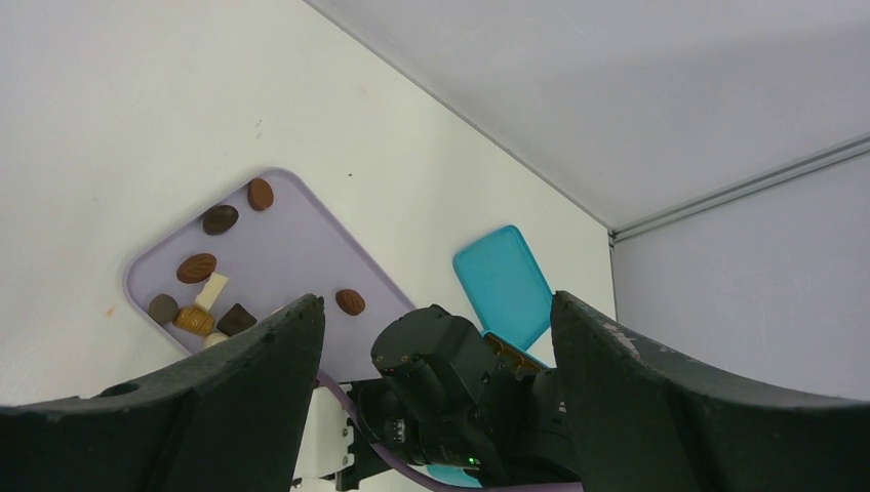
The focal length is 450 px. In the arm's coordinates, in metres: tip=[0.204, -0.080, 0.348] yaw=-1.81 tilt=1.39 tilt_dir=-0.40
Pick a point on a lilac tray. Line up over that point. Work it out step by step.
Lilac tray: at (288, 253)
Where the gripper would land: (186, 400)
Offset right in the picture ≈ 0.068 m
Offset up in the picture ≈ 0.160 m
Picture right, in the arm's axes = (cos(yaw), sin(yaw)) = (cos(-1.81), sin(-1.81)) = (-0.237, -0.972)
Picture up, in the arm's axes = (-sin(yaw), cos(yaw)) = (0.972, -0.237)
Move = offset right × picture right + offset up × picture up = 0.068 × (-0.237, -0.972) + 0.160 × (0.972, -0.237) = (0.139, -0.104) m
New position = tip + move = (0.204, -0.080) + (0.139, -0.104) = (0.343, -0.184) m
Length of the move = √(0.139² + (-0.104)²) = 0.174 m
Lined up before the move (within 0.02 m)? 0.174 ≥ 0.02, so no
